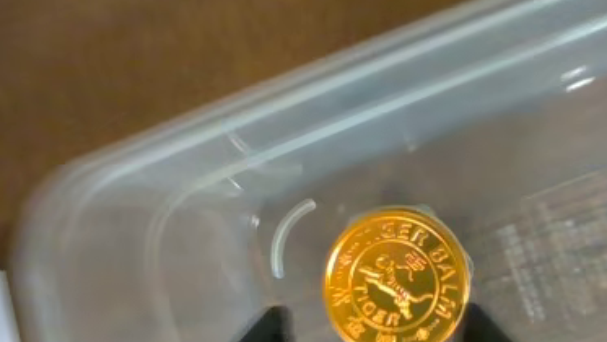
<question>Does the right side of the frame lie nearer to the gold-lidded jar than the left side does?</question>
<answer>yes</answer>
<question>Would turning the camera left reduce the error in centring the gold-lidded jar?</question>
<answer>no</answer>
